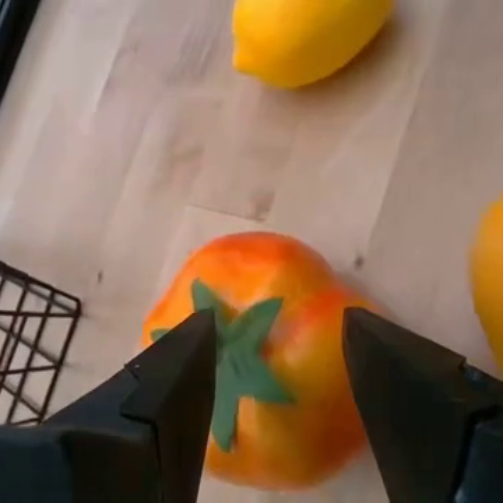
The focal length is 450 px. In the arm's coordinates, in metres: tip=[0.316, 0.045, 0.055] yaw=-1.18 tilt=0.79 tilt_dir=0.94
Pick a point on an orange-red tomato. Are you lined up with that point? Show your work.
Orange-red tomato: at (253, 365)
Spot straight below the gripper: (292, 340)
Error right in the picture ≈ -0.010 m
Error up in the picture ≈ -0.007 m
Picture right, in the arm's axes = (cos(yaw), sin(yaw)) = (cos(-1.18), sin(-1.18)) = (0.381, -0.925)
Picture up, in the arm's axes = (-sin(yaw), cos(yaw)) = (0.925, 0.381)
Move = error right · picture right + error up · picture up = -0.010 · (0.381, -0.925) + (-0.007) · (0.925, 0.381) = (-0.010, 0.007) m
Target = tip + move = (0.316, 0.045) + (-0.010, 0.007) = (0.306, 0.052) m
Distance to move = √((-0.010)² + 0.007²) = 0.012 m
Lined up (within 0.02 m)? 0.012 < 0.02, so yes
